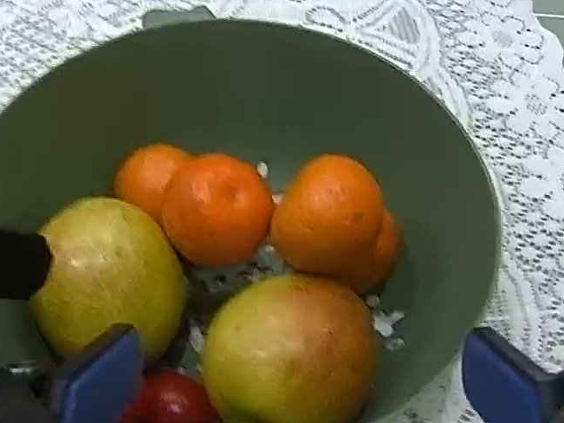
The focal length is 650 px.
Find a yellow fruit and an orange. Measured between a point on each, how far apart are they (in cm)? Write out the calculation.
Yellow fruit: at (287, 348), depth ≈ 21.0 cm
Orange: at (215, 218), depth ≈ 23.9 cm
Offset in the image plane ≈ 4.9 cm
Depth offset = 23.9 − 21.0 = 2.9 cm
Distance = √(offset in the image plane² + depth offset²) = √(4.9² + 2.9²) = 5.7 cm
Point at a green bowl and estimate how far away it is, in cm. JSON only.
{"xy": [268, 94], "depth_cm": 29.8}
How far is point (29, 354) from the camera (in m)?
0.209
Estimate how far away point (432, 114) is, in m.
0.258
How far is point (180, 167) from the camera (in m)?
0.253
